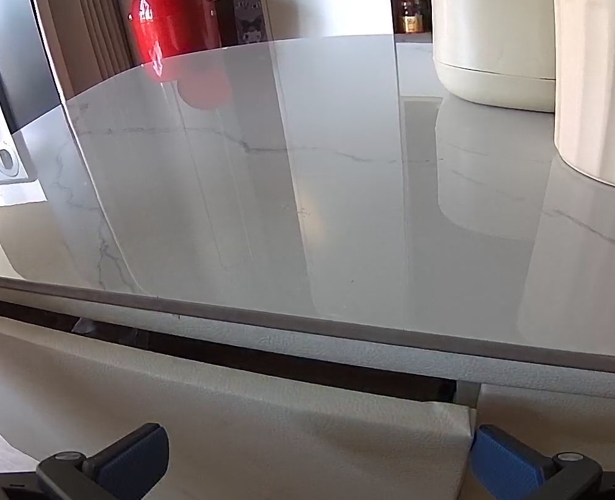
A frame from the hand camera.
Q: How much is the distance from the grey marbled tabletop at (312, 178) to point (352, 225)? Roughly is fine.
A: About 2 inches apart.
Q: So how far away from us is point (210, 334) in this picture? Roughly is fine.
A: Its depth is about 5 inches.
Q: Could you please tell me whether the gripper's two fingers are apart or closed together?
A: Apart, with the gripper open
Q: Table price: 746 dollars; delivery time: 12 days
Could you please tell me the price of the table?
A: 746 dollars
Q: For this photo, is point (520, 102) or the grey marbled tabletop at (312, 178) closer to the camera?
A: Going with the grey marbled tabletop at (312, 178).
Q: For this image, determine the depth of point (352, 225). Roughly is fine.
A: 7 inches or so.
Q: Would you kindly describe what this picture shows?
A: A glossy grey marbled tabletop with pale containers on the right and a shiny red object at the back, seen from above a gripper with two blue-padded fingers.
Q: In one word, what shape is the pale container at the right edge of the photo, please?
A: Cylindrical
